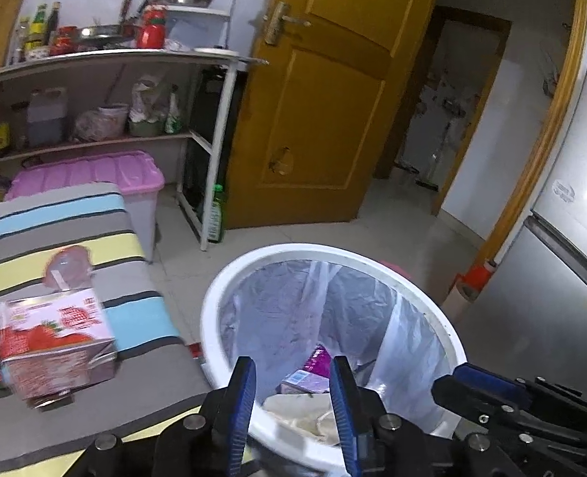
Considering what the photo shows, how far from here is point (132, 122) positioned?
961 millimetres

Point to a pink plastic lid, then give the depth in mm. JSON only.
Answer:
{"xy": [67, 265], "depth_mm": 178}

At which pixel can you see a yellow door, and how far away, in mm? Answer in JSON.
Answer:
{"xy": [328, 82], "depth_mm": 1140}

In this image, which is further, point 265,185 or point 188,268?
point 265,185

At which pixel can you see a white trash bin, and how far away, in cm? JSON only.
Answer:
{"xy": [221, 307], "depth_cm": 23.1}

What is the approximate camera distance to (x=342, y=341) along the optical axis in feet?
1.238

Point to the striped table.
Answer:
(30, 438)

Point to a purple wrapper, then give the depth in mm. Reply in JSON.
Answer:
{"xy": [317, 360], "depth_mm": 362}

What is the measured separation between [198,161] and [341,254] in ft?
3.312

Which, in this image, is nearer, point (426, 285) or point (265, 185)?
point (265, 185)

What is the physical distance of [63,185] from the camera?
0.703 m

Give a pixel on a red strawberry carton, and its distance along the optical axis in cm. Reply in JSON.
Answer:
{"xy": [55, 341], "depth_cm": 11.7}

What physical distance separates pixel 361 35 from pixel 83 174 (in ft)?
3.884

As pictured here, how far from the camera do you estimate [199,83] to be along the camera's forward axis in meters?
1.125

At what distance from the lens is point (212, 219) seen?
112.7 cm

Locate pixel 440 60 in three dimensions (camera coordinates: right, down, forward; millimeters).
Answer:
(1550, -1998, 2546)

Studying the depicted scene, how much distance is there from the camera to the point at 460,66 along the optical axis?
255.0 cm

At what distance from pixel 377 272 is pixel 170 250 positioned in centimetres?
94.7

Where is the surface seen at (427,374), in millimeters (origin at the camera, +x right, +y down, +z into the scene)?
(136, 132, 256)

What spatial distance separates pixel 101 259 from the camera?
23.8 centimetres

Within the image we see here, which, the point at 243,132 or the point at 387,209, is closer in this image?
the point at 243,132

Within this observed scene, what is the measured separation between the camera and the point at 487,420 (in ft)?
0.343

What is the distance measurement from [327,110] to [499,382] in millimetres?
1266
